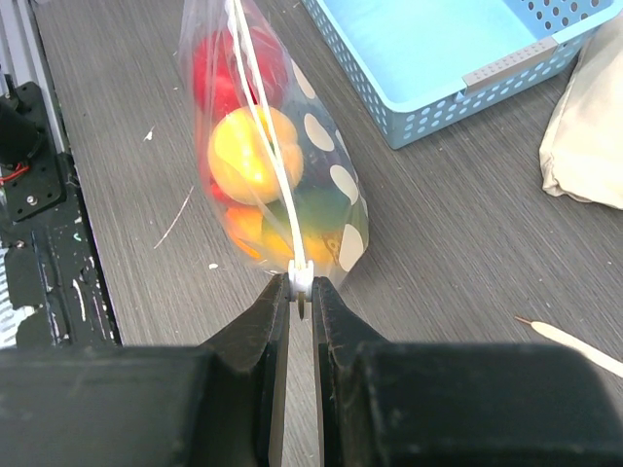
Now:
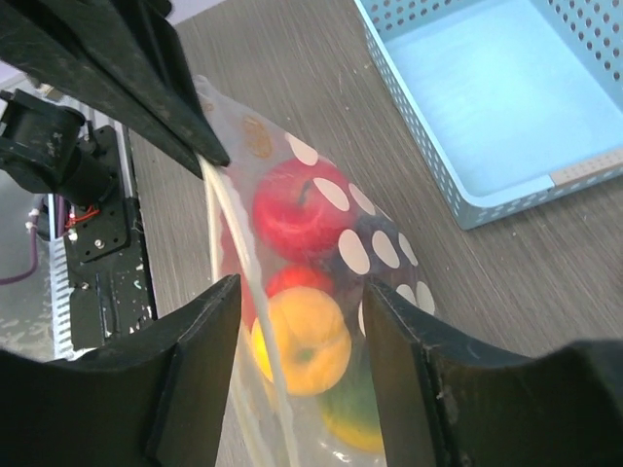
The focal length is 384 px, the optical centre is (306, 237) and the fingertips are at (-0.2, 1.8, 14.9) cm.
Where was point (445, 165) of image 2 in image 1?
[364, 73]
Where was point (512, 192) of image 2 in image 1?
[431, 94]
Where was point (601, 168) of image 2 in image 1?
[506, 68]
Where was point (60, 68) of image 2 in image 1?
out of view
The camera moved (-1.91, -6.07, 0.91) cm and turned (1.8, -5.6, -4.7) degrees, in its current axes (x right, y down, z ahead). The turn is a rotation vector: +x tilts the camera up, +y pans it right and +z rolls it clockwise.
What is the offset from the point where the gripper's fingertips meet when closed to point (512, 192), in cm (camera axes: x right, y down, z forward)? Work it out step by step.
Same point in image 1: (431, 94)
Lens distortion: small
Corrected for the turn = (431, 94) rotated by (-1.8, 5.6, 4.7) degrees = (484, 115)
Parallax in y = 115 − 192 = -77 px
Pixels from centre = 115 − 237 = -122 px
Depth = (focal length × move down − pixels from centre × move ahead) ÷ parallax = (384 × (-6.07) − (-122) × 0.91) ÷ (-77) = (-2330.88 − (-111.02)) ÷ (-77) = -2219.86 ÷ (-77) = 28.8 cm
Right of the camera ≈ 15.6 cm
Down from the camera ≈ -3.5 cm
From the fingertips = (right, down, depth) − fingertips = (15.6, -3.5, 28.8) − (-0.2, 1.8, 14.9) = (15.8, -5.3, 13.9) cm
Between the fingers? no
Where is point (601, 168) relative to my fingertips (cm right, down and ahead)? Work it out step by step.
Same point in image 1: (506, 68)
Lens distortion: small
Corrected for the turn = (506, 68) rotated by (-1.8, 5.6, 4.7) degrees = (567, 92)
Parallax in y = 92 − 168 = -76 px
Pixels from centre = 92 − 237 = -145 px
Depth = (focal length × move down − pixels from centre × move ahead) ÷ parallax = (384 × (-6.07) − (-145) × 0.91) ÷ (-76) = (-2330.88 − (-131.95)) ÷ (-76) = -2198.93 ÷ (-76) = 28.9 cm
Right of the camera ≈ 22.5 cm
Down from the camera ≈ -5.3 cm
From the fingertips = (right, down, depth) − fingertips = (22.5, -5.3, 28.9) − (-0.2, 1.8, 14.9) = (22.7, -7.1, 14.0) cm
Between the fingers? no
